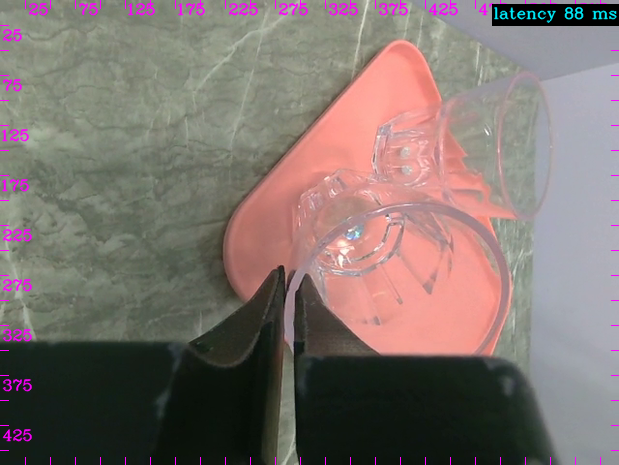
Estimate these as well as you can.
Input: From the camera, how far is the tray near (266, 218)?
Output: 19.8 cm
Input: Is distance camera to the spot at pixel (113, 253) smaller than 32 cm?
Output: yep
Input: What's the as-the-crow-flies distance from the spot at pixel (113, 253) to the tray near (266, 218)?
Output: 7.4 cm
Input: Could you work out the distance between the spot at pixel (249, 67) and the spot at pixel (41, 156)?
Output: 10.7 cm
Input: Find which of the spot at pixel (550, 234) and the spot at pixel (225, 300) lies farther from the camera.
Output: the spot at pixel (550, 234)
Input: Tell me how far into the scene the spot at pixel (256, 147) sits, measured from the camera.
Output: 20.3 cm
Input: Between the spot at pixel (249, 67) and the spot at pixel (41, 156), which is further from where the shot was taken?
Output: the spot at pixel (249, 67)
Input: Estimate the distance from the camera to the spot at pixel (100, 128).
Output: 15.3 cm
